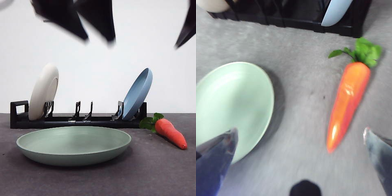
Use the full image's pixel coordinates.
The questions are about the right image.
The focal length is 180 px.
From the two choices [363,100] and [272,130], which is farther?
[272,130]

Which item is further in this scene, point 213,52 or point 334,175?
point 213,52

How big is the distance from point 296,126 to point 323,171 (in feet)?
0.271

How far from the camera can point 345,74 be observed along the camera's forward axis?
28.1 cm

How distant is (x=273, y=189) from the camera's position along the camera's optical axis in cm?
28.8

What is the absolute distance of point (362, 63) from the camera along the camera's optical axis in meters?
0.289

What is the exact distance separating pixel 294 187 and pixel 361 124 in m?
0.139

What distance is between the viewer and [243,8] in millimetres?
449

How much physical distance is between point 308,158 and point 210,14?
17.47 inches

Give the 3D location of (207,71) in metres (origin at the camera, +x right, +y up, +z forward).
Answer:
(-0.199, 0.062, 0.436)

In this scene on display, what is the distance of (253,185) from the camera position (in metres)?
0.301

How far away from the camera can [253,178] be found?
30.6 centimetres

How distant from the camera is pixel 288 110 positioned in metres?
0.330

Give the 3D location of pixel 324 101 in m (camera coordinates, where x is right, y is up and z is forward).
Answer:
(0.051, -0.006, 0.312)

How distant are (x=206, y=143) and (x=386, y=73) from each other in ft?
0.918

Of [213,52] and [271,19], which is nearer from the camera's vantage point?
[271,19]

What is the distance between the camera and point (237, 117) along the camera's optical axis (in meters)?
0.359
